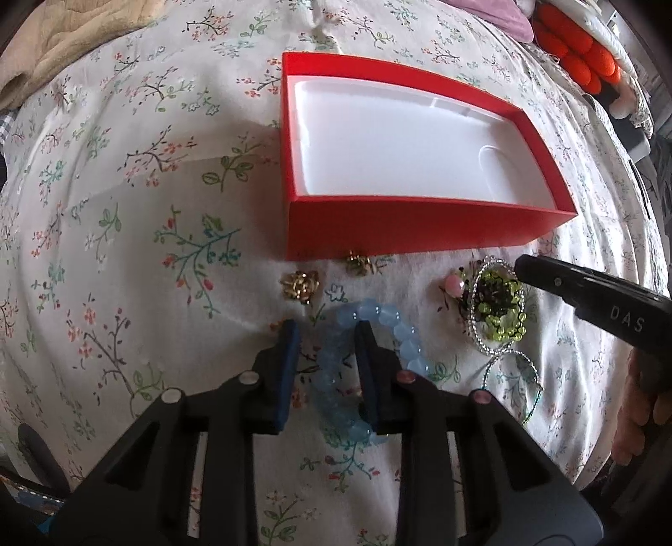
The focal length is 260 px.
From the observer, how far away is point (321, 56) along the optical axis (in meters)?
0.099

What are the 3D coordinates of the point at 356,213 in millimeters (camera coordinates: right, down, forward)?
(10, -17, 85)

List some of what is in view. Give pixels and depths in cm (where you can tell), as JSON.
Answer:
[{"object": "pale blue bead bracelet", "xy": [336, 378]}, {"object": "red box", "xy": [420, 227], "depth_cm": 10.2}]

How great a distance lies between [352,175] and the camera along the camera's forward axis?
100mm

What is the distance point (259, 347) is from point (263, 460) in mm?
57

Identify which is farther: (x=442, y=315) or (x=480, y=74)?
(x=480, y=74)

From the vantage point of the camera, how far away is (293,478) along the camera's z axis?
3.61 inches

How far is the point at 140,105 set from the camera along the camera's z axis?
0.134 metres

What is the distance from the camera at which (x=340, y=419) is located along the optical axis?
0.345 feet

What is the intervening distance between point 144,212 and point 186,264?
0.142 feet

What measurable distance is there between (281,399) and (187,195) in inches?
4.26

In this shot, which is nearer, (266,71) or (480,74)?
(266,71)

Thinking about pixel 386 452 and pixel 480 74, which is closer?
pixel 386 452

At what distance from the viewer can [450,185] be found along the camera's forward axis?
0.359 feet

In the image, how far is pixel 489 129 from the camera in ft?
0.435

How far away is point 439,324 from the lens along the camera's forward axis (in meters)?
0.129

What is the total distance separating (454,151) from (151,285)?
0.172 metres

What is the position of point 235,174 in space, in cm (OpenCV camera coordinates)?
(-4.8, -4.9, 12.6)
